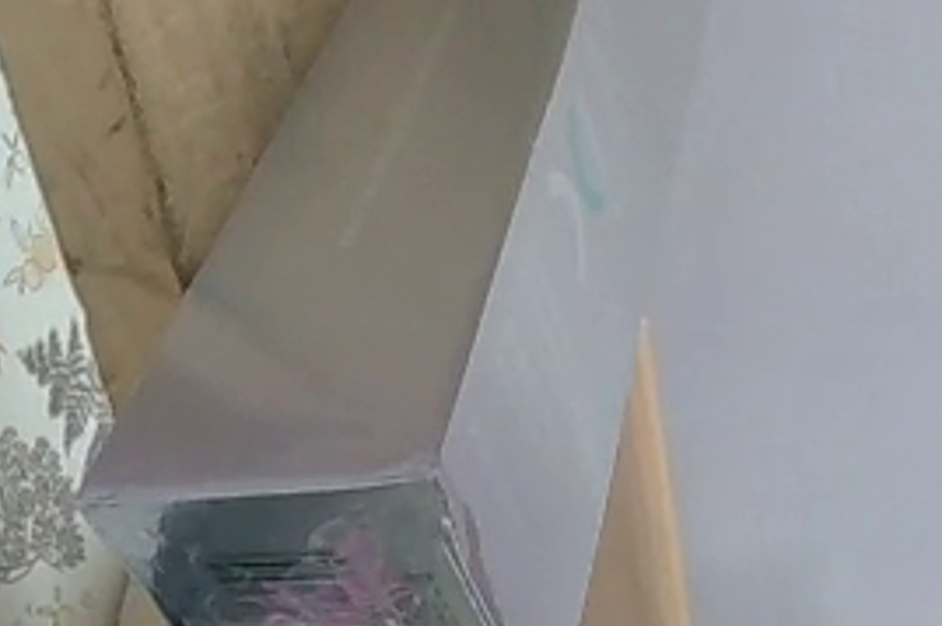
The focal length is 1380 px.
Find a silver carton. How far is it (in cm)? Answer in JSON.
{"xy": [348, 477], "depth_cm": 12.1}
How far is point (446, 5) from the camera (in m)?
0.182
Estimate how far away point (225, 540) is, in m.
0.129
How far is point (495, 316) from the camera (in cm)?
13.6
